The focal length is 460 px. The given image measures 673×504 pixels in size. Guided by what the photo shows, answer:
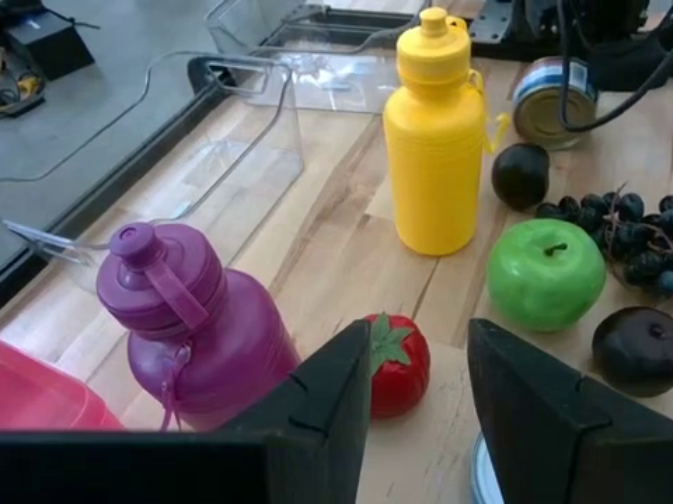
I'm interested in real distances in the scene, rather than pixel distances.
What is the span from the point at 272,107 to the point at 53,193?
1913 millimetres

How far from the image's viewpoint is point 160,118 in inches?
94.46

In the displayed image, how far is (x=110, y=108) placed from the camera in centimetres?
255.4

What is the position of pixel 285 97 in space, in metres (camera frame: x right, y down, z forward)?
(-0.065, -0.201, 0.598)

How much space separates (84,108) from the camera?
8.516 feet

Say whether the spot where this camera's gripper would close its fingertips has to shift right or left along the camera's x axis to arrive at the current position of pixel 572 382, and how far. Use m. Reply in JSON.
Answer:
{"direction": "right", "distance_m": 0.017}

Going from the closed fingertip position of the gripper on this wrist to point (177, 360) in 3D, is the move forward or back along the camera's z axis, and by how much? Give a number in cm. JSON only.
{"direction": "forward", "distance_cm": 8.8}

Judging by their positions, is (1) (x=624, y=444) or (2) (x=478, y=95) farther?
(2) (x=478, y=95)

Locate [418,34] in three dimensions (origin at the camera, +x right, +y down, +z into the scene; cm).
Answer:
(5.2, -13.6, 28.0)

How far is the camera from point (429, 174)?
324 mm

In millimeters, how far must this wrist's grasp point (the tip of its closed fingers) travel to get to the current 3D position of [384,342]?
179

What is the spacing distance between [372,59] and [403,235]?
346 millimetres

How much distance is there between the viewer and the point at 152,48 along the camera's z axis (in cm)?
297.7

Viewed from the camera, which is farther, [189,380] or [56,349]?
[56,349]

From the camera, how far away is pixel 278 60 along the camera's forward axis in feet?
2.17

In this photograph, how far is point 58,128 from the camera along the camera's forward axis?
2501 mm

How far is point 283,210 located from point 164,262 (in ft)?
0.96

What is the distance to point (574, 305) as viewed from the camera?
285mm

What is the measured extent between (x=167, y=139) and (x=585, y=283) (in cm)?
49.3

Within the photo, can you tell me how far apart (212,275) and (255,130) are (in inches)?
16.52

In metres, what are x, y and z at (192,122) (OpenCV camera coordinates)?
(-0.181, -0.165, 0.597)

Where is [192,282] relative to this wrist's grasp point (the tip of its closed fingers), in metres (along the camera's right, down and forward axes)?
(-0.076, -0.008, 0.073)

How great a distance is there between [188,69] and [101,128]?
2.07 metres

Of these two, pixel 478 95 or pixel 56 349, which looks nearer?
pixel 478 95

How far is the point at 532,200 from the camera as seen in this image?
0.40m

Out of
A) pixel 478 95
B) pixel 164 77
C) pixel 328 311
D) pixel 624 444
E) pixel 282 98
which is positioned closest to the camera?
pixel 624 444

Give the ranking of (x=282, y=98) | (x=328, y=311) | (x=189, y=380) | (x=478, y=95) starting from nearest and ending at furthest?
1. (x=189, y=380)
2. (x=478, y=95)
3. (x=328, y=311)
4. (x=282, y=98)
